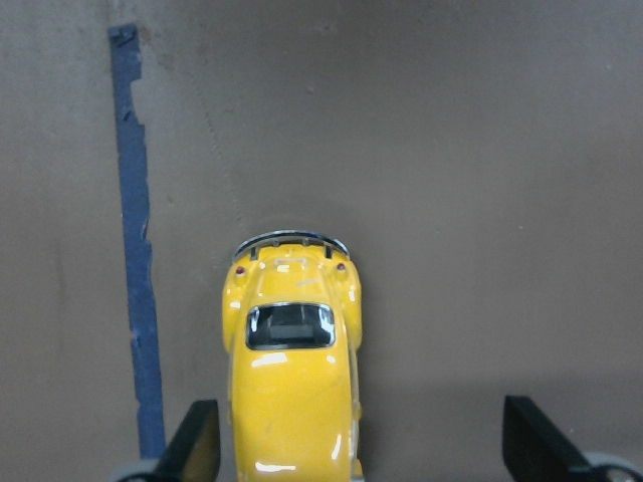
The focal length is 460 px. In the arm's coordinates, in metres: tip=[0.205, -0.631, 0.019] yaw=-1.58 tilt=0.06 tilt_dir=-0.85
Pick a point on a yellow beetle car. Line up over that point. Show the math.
Yellow beetle car: pixel (291, 305)
Where the gripper would land: (358, 412)
Gap right in the picture: about -0.021 m
Gap up in the picture: about 0.040 m
Picture right, in the arm's axes = (cos(yaw), sin(yaw)) = (cos(-1.58), sin(-1.58)) = (-0.009, -1.000)
Picture up, in the arm's axes = (-sin(yaw), cos(yaw)) = (1.000, -0.009)
Move = gap right * picture right + gap up * picture up = -0.021 * (-0.009, -1.000) + 0.040 * (1.000, -0.009) = (0.040, 0.021) m
New position = tip + move = (0.205, -0.631) + (0.040, 0.021) = (0.245, -0.610) m
Length of the move = sqrt(0.040^2 + 0.021^2) = 0.045 m
Lined up to begin with (within 0.02 m)? 0.045 >= 0.02, so no
